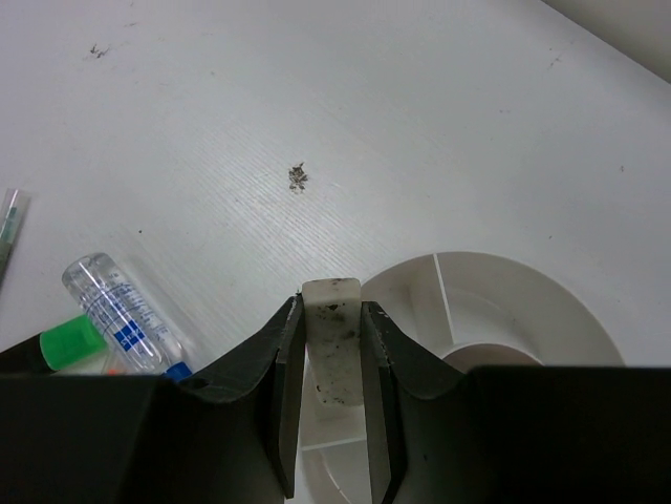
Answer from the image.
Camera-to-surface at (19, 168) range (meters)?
0.303
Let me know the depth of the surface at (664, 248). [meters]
0.291
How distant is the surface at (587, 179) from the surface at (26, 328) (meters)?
0.408
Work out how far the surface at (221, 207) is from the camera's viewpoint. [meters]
0.296
